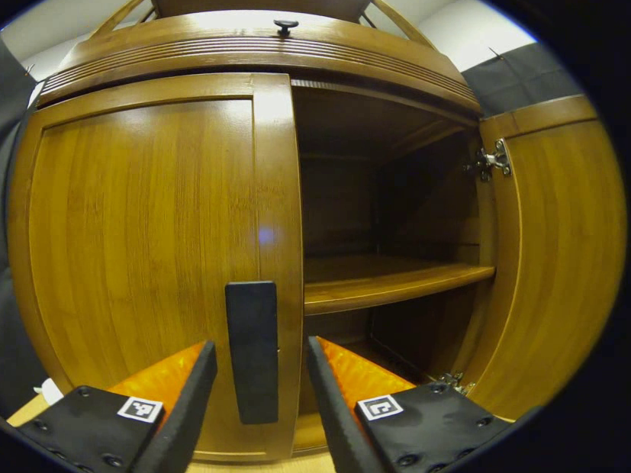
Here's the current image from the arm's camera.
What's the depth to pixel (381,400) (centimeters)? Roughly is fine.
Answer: 7 cm.
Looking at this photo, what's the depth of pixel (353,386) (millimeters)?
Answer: 89 mm.
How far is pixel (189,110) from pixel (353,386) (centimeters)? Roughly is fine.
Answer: 23 cm.
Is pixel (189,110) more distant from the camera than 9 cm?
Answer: Yes.
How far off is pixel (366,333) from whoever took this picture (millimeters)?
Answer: 590 mm.
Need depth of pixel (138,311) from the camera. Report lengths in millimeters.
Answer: 144 mm.
